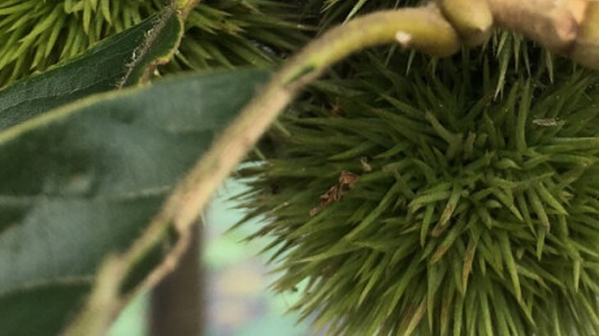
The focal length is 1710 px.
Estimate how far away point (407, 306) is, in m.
0.20
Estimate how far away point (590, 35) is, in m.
0.17
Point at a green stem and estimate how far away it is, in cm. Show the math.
Pixel: (269, 112)
Edge pixels: (124, 253), (432, 8)
Span in the image = √((432 - 124)² + (253 - 8)²) = 394 px
Actual span ≈ 3.9 cm
Depth = focal length · actual span / span in the image = 1710 · 3.9 / 394 = 16.9 cm
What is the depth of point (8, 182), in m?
0.16
